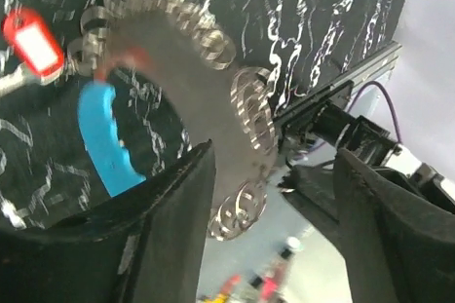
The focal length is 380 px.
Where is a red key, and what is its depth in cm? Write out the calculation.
Position in the image: (26, 33)
Edge pixels: (12, 12), (53, 73)
Size in the image = √((53 − 12)² + (73 − 12)²) = 73 px
Physical size ≈ 4.8 cm
Distance = focal length × physical size ÷ size in the image = 380 × 4.8 ÷ 73 = 25.0 cm
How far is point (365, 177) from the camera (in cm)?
10.5
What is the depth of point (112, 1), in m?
0.263
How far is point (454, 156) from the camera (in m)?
0.836
